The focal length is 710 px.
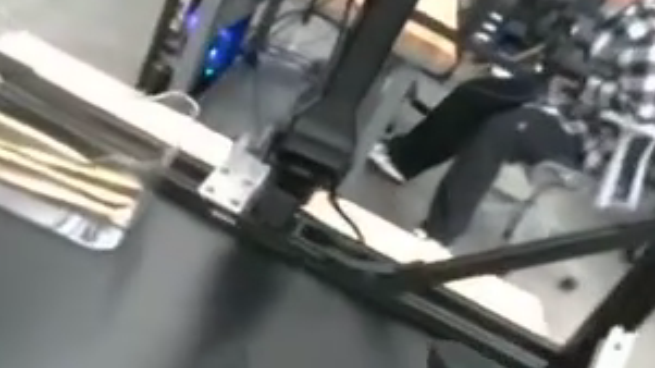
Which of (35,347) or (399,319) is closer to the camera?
(35,347)

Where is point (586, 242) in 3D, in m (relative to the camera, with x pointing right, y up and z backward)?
(0.252, -0.059, -0.707)

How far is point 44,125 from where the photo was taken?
739 millimetres

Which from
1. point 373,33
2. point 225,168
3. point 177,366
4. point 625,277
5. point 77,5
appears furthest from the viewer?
point 77,5

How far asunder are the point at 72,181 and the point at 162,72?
2.162 meters

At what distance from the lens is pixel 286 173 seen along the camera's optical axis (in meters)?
0.752

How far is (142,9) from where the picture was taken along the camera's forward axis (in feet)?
11.944

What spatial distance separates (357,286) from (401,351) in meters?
0.088

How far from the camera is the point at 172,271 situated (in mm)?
648

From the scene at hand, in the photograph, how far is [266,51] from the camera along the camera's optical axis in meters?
3.008

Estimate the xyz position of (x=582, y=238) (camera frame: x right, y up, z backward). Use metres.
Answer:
(0.248, -0.055, -0.708)

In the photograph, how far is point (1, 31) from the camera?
2.791 feet

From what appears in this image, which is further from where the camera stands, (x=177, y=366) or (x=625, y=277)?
(x=625, y=277)

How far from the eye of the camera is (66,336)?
0.524 metres

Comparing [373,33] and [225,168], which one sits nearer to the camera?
[373,33]

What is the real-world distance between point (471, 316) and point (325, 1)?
1.372 meters

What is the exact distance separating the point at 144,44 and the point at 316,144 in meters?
2.783

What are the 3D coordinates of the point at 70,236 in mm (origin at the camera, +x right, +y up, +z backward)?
(-233, -47, -621)

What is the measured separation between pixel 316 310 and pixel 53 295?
26.0 cm

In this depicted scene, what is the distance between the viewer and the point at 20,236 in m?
0.592

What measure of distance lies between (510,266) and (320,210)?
0.226m

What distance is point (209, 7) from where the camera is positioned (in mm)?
2098

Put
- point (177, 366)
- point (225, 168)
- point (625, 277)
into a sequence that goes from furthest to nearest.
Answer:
point (225, 168) > point (625, 277) > point (177, 366)
